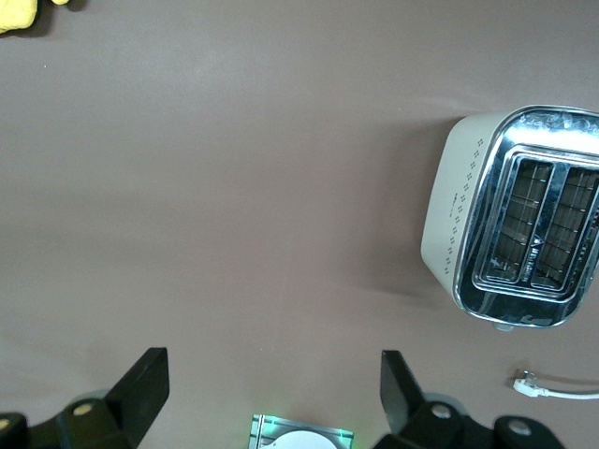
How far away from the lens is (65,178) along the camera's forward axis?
60.5 centimetres

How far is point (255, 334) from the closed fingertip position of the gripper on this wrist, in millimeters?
511

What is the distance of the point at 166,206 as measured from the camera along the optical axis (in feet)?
1.990

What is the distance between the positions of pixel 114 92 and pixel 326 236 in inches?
16.05

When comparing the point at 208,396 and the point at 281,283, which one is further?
the point at 208,396

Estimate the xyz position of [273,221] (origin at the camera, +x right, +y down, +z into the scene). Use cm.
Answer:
(-4.7, -0.8, 60.1)

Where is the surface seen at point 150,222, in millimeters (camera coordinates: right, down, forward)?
(-258, -7, 615)

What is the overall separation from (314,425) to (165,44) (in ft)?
2.335

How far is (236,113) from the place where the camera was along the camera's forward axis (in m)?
0.565

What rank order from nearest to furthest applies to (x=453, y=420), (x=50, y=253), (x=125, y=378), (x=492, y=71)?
1. (x=453, y=420)
2. (x=125, y=378)
3. (x=492, y=71)
4. (x=50, y=253)

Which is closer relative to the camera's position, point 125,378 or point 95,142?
point 125,378

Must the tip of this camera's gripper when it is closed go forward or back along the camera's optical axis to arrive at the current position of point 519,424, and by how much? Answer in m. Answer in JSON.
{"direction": "back", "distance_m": 0.069}

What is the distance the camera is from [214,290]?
63.7 cm

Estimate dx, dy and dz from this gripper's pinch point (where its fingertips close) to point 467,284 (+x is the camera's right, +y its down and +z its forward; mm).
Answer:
(204, 9, 258)

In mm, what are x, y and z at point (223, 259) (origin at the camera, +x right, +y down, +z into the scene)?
(-135, 58, 622)

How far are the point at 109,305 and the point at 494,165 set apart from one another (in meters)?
0.655

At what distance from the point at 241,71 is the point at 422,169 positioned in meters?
0.317

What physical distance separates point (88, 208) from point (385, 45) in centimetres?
54.8

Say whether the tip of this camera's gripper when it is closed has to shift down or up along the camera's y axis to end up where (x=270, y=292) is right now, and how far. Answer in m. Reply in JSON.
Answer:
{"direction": "down", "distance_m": 0.056}

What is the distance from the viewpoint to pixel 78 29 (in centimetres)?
54.9

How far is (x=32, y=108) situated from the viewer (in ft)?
1.905

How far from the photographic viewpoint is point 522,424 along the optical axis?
9.5 cm

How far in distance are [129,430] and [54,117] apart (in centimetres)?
62.8

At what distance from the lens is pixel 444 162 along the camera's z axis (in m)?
0.536

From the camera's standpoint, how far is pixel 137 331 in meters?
0.665

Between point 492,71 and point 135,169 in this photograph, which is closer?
point 492,71

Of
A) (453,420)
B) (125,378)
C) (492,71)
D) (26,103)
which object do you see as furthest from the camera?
(26,103)
